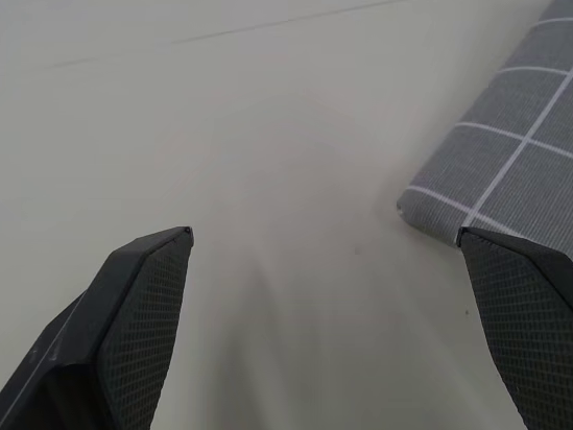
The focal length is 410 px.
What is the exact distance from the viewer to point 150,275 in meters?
0.075

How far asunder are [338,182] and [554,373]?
0.127 meters

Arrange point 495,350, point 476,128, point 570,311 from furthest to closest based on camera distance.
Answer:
1. point 476,128
2. point 495,350
3. point 570,311

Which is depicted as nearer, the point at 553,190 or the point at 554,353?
the point at 554,353

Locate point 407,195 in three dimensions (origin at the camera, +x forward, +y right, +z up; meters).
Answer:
(0.153, 0.045, 0.007)

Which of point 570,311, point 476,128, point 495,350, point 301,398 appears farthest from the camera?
point 476,128

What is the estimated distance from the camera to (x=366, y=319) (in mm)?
147

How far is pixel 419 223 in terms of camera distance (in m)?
0.150

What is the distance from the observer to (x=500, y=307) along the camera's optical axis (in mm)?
85

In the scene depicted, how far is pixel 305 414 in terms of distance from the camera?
5.15 inches

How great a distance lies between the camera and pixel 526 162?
14.9 cm

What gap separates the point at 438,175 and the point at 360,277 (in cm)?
4.8

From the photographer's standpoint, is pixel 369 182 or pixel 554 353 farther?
pixel 369 182

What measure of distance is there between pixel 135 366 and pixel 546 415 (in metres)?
0.069

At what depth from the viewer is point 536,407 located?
0.072 meters

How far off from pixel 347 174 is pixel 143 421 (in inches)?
5.45

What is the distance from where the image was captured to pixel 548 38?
0.618 ft

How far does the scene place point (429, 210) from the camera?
5.76 inches

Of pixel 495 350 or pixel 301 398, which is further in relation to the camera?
pixel 301 398

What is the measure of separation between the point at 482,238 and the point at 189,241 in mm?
70

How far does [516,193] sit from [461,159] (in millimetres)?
24

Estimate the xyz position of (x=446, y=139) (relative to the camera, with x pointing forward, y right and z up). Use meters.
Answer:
(0.167, 0.065, 0.031)

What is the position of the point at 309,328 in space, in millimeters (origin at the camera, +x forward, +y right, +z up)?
(149, 8, -41)
